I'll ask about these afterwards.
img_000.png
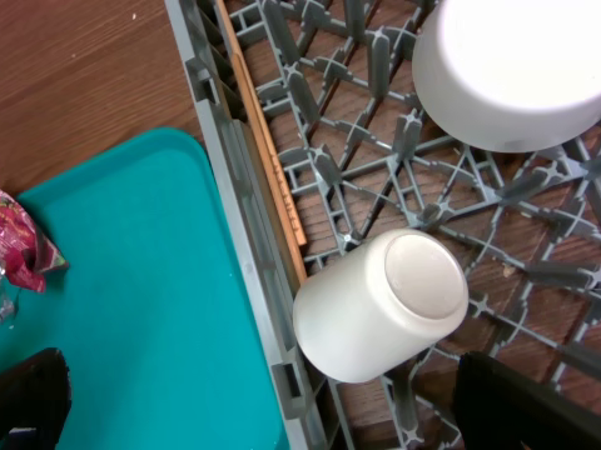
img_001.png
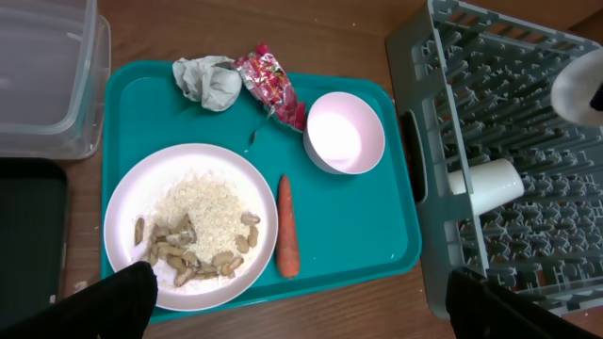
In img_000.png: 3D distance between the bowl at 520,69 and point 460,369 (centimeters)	17.9
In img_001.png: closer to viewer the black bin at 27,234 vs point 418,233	black bin at 27,234
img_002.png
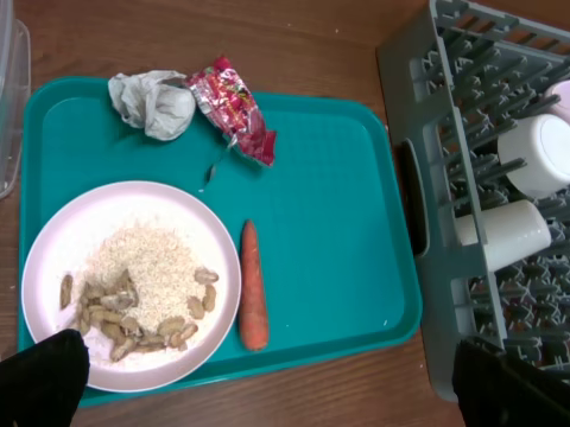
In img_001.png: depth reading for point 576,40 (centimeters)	62.8
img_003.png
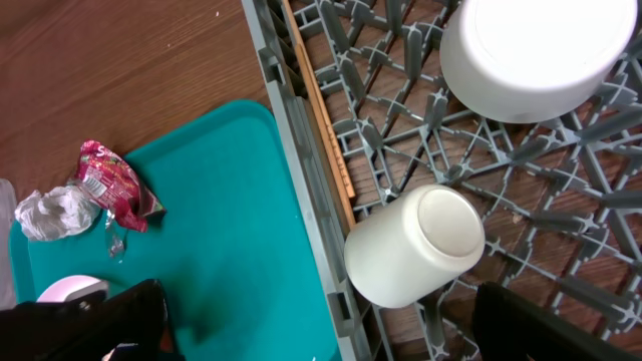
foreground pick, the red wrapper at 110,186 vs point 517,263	point 517,263
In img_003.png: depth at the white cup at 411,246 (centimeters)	19.1
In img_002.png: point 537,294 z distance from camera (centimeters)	53.0
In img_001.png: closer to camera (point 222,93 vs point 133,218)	point 133,218
